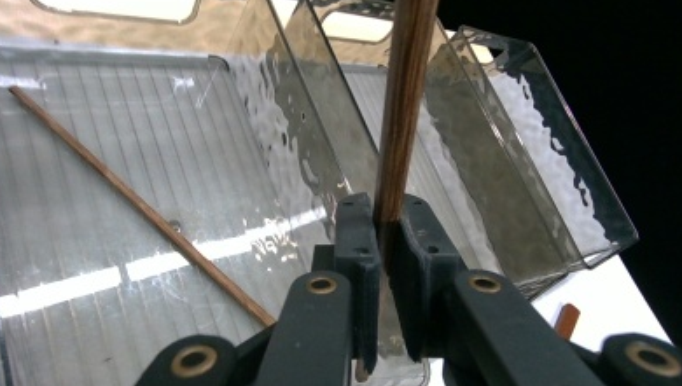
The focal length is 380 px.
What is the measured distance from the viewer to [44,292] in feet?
0.597

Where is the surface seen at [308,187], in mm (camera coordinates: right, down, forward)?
(-20, -3, 241)

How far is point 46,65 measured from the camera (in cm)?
22.7

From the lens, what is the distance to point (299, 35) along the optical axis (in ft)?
0.904

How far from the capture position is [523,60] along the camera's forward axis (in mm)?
475

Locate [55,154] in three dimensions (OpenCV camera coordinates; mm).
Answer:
(-156, -21, 209)

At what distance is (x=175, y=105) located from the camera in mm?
260

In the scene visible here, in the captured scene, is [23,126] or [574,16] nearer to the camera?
[23,126]

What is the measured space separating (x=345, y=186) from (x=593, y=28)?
1111 mm

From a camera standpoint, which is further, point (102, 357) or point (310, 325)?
point (102, 357)

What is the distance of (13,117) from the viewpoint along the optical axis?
20.6 cm

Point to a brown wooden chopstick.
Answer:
(401, 119)

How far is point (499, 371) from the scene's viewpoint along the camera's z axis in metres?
0.052

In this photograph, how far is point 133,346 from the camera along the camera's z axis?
19.1 centimetres

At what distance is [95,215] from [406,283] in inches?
7.56

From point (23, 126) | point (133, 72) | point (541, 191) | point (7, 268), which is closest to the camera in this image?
point (7, 268)

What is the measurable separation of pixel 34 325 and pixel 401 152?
0.193 metres

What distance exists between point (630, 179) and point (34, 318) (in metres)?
1.198
